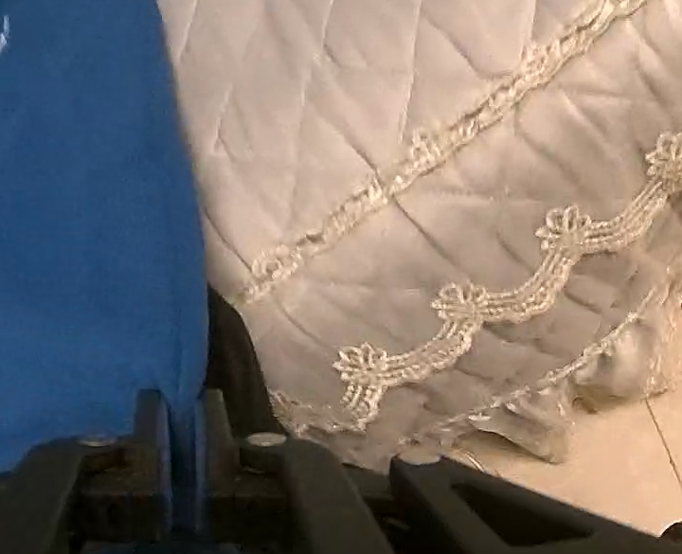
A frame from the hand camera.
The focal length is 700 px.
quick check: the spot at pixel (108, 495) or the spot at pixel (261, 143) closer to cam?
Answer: the spot at pixel (108, 495)
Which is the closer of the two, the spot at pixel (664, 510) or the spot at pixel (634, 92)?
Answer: the spot at pixel (634, 92)
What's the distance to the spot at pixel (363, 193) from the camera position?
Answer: 0.288 m
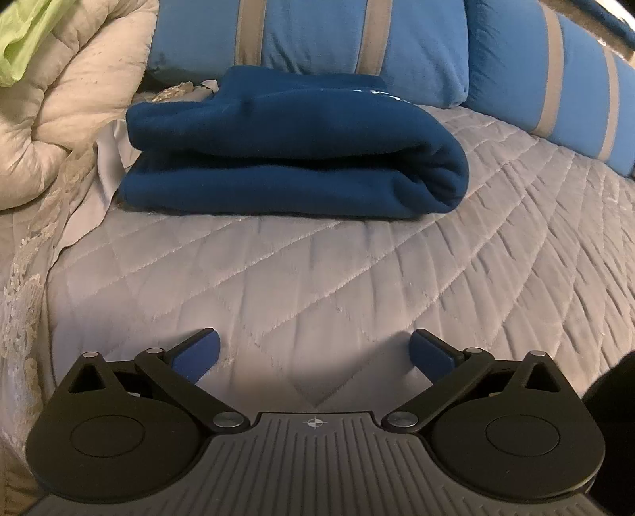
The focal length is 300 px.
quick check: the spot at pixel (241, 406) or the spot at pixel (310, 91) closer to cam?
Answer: the spot at pixel (241, 406)
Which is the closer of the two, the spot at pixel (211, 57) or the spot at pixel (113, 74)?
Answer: the spot at pixel (113, 74)
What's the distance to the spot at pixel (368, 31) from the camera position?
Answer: 0.347 m
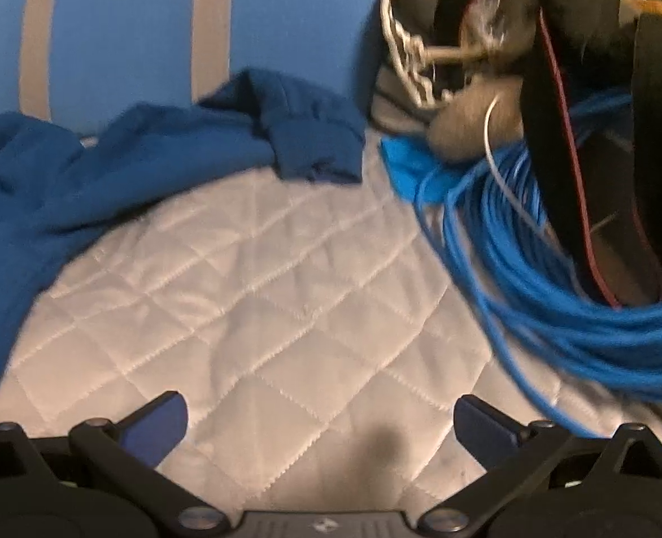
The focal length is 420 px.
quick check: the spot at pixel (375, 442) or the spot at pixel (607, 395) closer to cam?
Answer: the spot at pixel (375, 442)
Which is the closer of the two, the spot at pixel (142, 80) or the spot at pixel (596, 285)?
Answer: the spot at pixel (596, 285)
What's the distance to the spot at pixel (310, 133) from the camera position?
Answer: 0.366 m
